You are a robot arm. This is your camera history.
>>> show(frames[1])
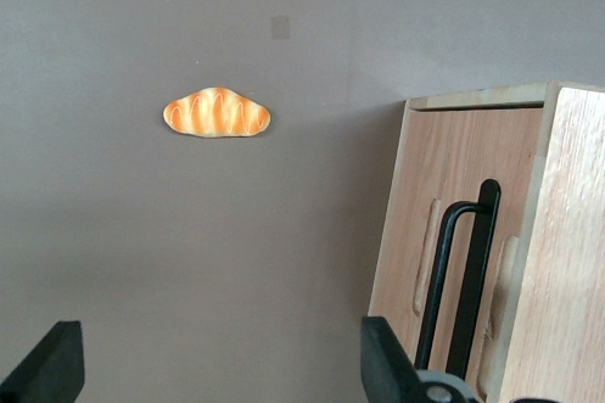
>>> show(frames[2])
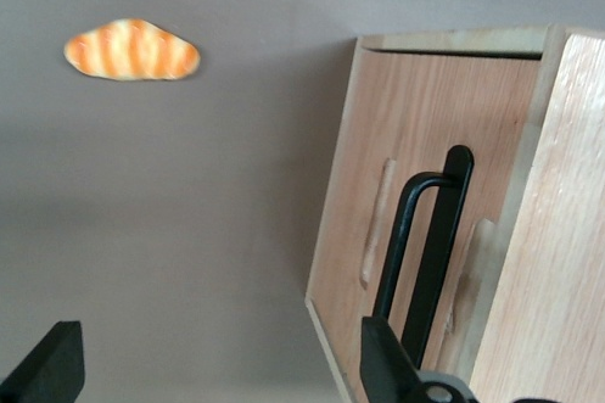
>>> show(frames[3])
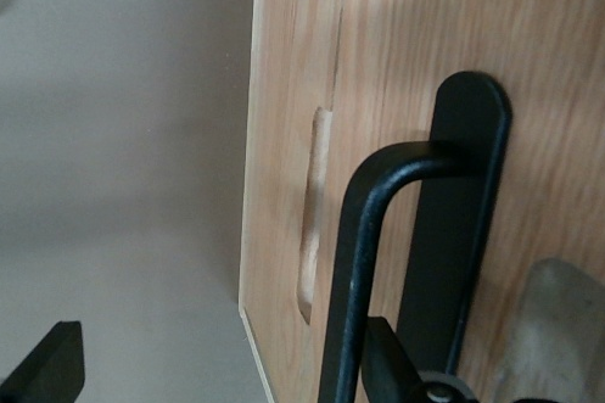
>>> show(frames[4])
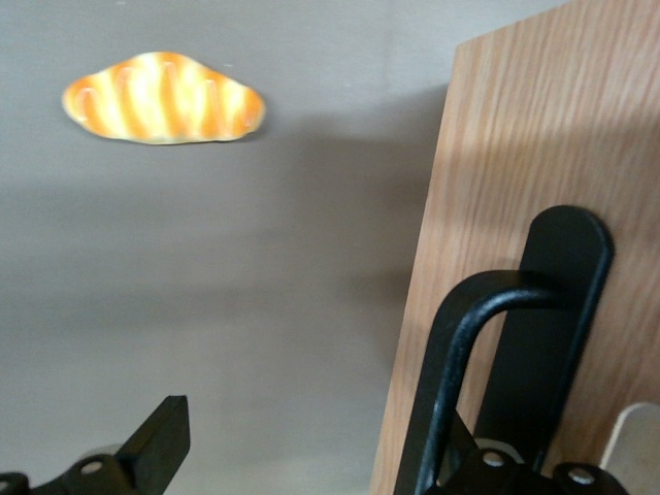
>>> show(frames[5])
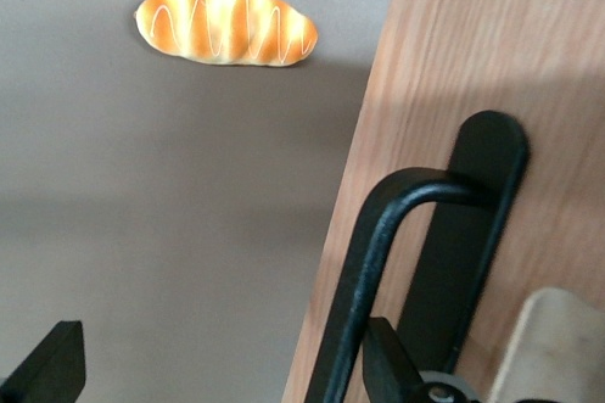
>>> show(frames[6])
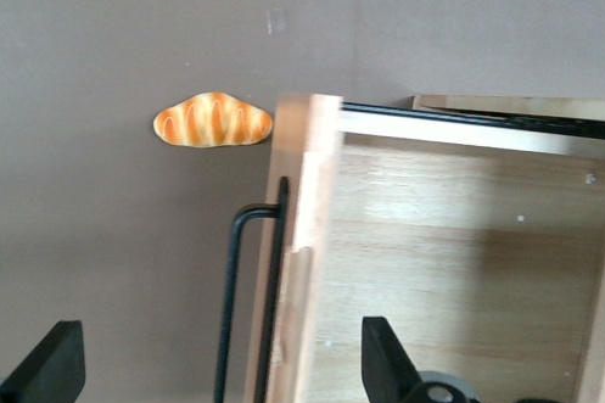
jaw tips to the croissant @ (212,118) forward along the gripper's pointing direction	37.6 centimeters
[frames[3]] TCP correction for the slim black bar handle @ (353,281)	4.0 centimeters right and 2.1 centimeters up
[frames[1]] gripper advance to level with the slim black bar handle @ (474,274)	20.0 centimeters
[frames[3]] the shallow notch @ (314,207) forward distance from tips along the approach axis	9.2 centimeters
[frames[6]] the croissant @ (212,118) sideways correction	3.3 centimeters left
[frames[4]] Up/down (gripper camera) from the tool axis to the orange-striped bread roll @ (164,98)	up
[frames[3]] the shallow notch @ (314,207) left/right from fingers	4.5 centimeters right
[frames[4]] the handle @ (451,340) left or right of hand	right
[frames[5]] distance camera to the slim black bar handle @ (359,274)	13.6 centimeters
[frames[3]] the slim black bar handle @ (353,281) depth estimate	13.3 centimeters
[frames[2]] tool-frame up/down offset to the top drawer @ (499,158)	3.1 centimeters up
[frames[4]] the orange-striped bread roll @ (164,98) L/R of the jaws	left
